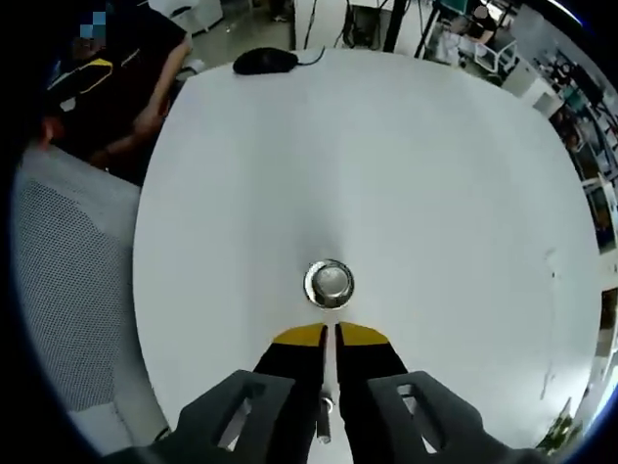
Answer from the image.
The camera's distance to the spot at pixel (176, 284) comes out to 17.2 cm.
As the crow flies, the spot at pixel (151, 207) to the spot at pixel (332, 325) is 24.4 cm.
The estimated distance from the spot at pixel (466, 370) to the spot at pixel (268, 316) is 21.5 cm.
